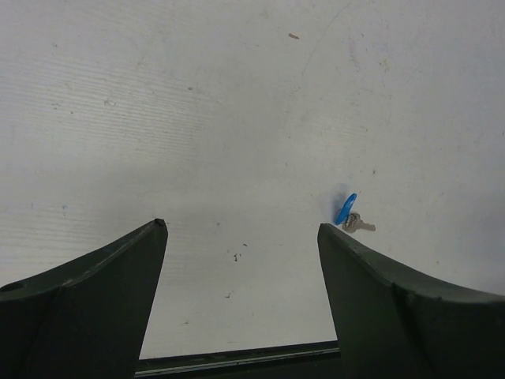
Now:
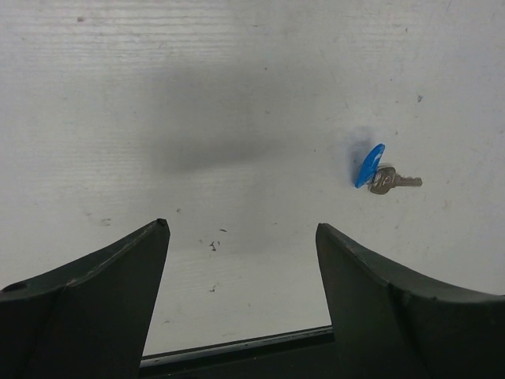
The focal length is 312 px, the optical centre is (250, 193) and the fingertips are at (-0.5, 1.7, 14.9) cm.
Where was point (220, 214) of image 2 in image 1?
[244, 231]
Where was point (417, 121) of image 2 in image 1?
[372, 186]
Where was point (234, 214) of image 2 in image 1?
[254, 233]
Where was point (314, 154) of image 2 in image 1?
[310, 197]
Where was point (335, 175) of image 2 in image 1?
[323, 214]
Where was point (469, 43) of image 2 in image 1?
[400, 143]
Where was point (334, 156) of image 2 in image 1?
[322, 201]
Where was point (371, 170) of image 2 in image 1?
[347, 213]
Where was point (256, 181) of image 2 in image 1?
[271, 210]
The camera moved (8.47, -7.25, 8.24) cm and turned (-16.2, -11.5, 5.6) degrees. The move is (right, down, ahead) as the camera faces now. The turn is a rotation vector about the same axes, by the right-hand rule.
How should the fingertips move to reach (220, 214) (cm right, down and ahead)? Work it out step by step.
Match in image 1: (244, 231)
Lens distortion: small
Corrected for the turn = (244, 231) rotated by (16.2, 11.5, -5.6) degrees = (307, 139)
Shift in x = 307 - 220 = 87 px
Pixels from centre = 307 - 250 = 57 px
Depth = (focal length · move right - pixels from centre · move ahead) / shift = (312 · 8.47 - 57 · 8.24) / 87 = (2642.64 - 469.68) / 87 = 2172.96 / 87 = 25.0 cm
Right of the camera = (x - centre x) · depth / focal length = (220 - 250) · 25.0 / 312 = -2.4 cm
Down from the camera = (y - centre y) · depth / focal length = (214 - 193) · 25.0 / 312 = 1.7 cm
From the fingertips = (right, down, depth) - fingertips = (-2.4, 1.7, 25.0) - (-0.5, 1.7, 14.9) = (-1.9, 0.0, 10.1) cm
Is that point where the fingertips would close? no
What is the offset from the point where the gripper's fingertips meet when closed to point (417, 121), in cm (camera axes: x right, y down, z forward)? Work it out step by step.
Match in image 1: (372, 186)
Lens distortion: small
Corrected for the turn = (372, 186) rotated by (16.2, 11.5, -5.6) degrees = (455, 71)
Shift in y = 71 - 121 = -50 px
Pixels from centre = 71 - 193 = -122 px
Depth = (focal length · move down - pixels from centre · move ahead) / shift = (312 · (-7.25) - (-122) · 8.24) / (-50) = (-2262 - (-1005.28)) / (-50) = -1256.72 / (-50) = 25.1 cm
Right of the camera = (x - centre x) · depth / focal length = (417 - 250) · 25.1 / 312 = 13.4 cm
Down from the camera = (y - centre y) · depth / focal length = (121 - 193) · 25.1 / 312 = -5.8 cm
From the fingertips = (right, down, depth) - fingertips = (13.4, -5.8, 25.1) - (-0.5, 1.7, 14.9) = (13.9, -7.5, 10.2) cm
Is that point where the fingertips would close? no
